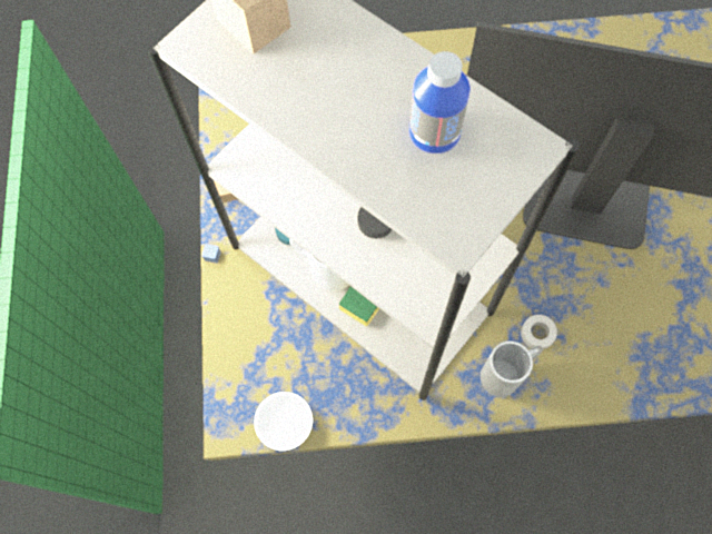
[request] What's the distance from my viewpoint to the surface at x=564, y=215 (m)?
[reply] 1.37 meters
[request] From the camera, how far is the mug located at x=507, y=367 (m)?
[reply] 1.27 meters
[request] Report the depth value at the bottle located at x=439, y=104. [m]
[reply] 0.71 meters
